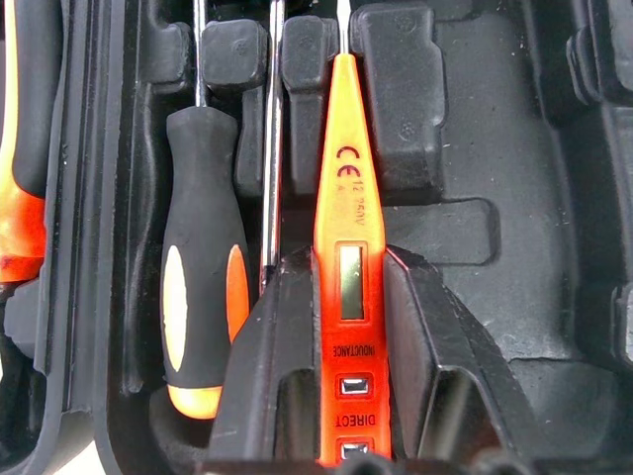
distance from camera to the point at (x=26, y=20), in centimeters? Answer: 11.1
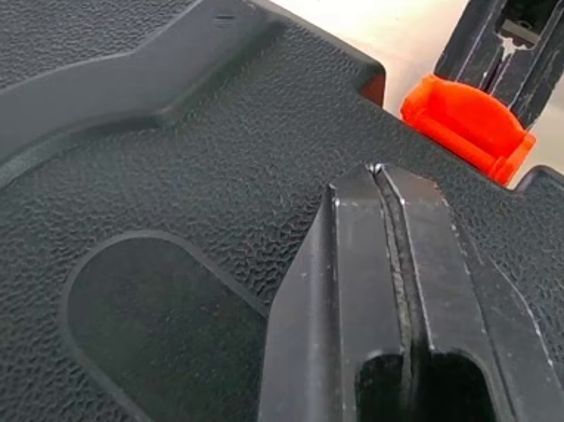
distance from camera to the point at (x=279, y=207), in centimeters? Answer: 10.5
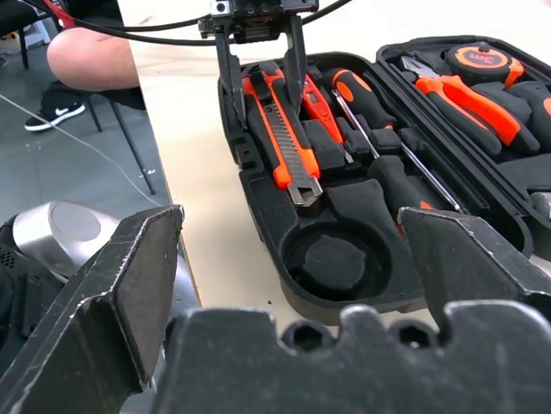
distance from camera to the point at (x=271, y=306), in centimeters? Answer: 19.3
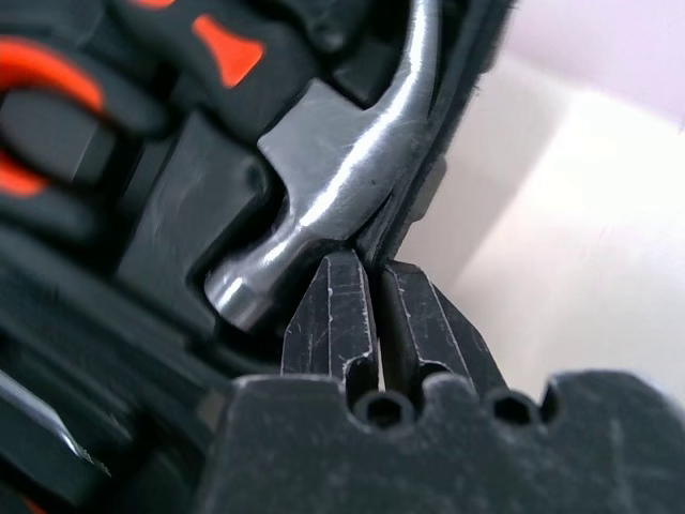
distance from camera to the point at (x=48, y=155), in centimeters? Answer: 11.6
